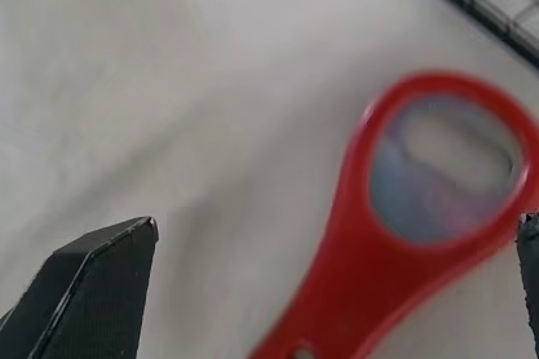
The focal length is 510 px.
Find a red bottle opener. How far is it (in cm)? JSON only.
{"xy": [447, 160], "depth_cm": 13.0}
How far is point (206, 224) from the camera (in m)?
0.127
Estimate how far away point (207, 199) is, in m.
0.130
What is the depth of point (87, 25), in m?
0.159
